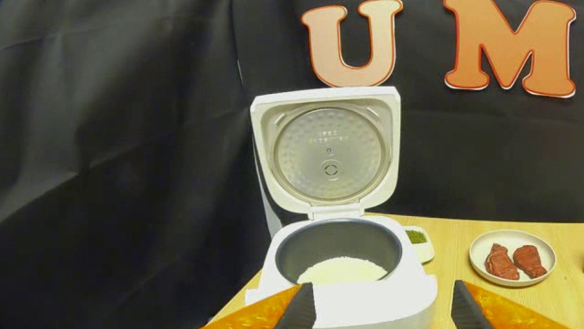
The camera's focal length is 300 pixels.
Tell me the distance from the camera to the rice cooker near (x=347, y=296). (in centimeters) approx. 29.7 centimetres
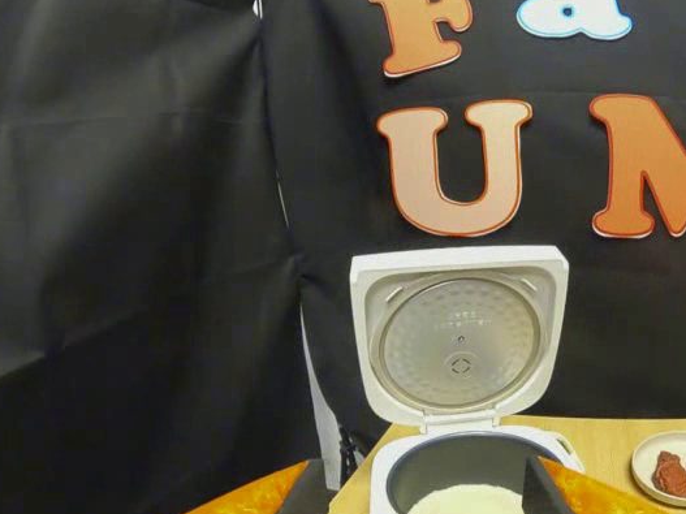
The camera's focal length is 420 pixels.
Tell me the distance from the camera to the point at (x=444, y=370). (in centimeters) approx. 46.6 centimetres
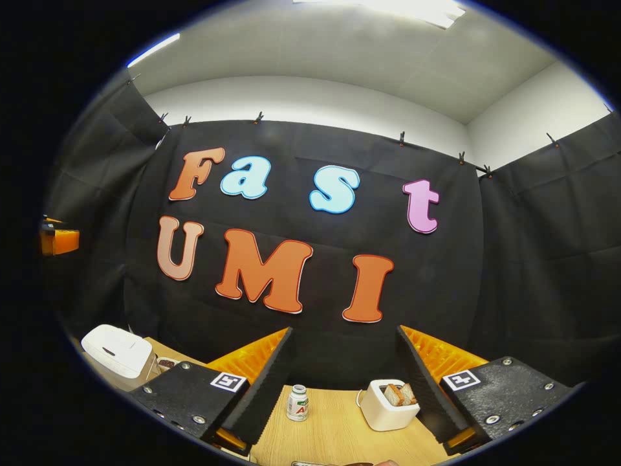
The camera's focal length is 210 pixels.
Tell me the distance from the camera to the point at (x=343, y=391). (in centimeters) approx. 62.1 centimetres
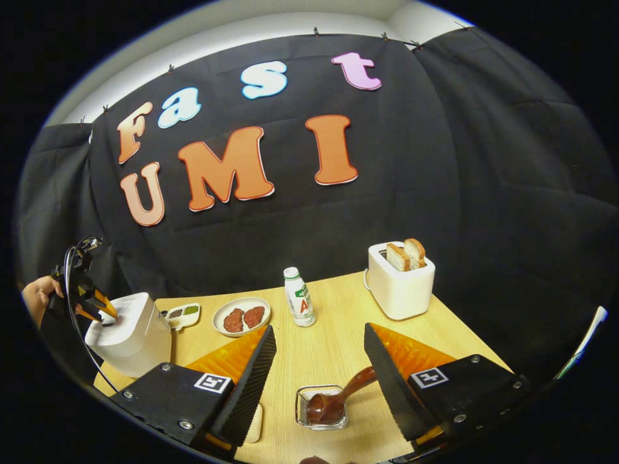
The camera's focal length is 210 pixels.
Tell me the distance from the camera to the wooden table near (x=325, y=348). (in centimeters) approx. 43.2 centimetres
